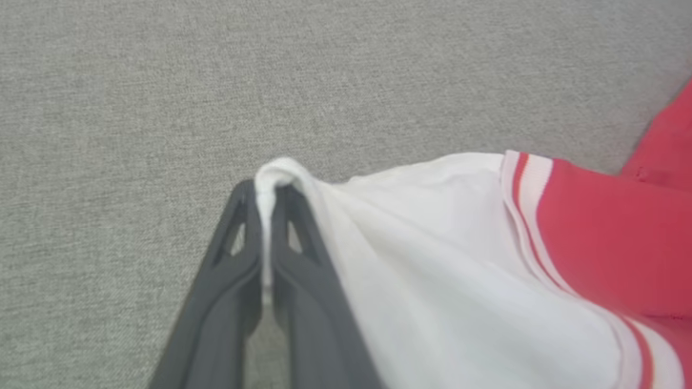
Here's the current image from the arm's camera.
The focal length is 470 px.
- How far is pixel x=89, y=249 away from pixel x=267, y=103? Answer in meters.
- About 0.099 m
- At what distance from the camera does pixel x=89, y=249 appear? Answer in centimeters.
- About 15.7 cm
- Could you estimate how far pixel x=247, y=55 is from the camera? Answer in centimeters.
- About 22.9 cm
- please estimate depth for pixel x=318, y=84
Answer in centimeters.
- About 22.3 cm
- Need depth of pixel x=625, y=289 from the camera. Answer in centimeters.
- About 18.4 cm
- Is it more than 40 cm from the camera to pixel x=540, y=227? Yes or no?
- No
